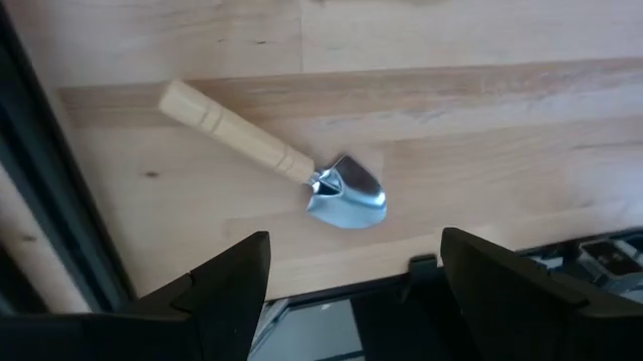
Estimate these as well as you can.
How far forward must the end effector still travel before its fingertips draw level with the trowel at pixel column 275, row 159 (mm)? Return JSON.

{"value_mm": 85}

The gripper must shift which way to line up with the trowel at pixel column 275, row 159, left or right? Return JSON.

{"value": "left"}

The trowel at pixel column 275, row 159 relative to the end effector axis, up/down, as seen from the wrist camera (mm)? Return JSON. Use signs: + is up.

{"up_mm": 4}

